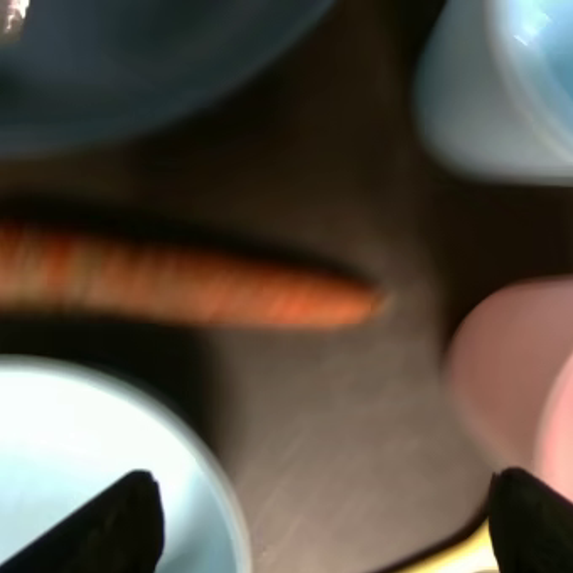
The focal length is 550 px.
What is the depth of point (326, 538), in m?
0.20
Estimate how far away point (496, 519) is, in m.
0.08
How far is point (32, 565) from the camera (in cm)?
6.4
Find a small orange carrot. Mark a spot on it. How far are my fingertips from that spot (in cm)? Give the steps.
Where the fingertips would meet: at (316, 498), depth ≈ 9.5 cm
Small orange carrot: at (19, 268), depth ≈ 15.1 cm
Forward = object depth - fingertip depth = 15.1 - 9.5 = 5.6 cm
Right of the fingertips ≈ -8.3 cm
Down from the fingertips ≈ -4.4 cm
Distance = sqrt(forward^2 + right^2 + down^2) = sqrt(5.6^2 + (-8.3)^2 + (-4.4)^2) = 10.9 cm
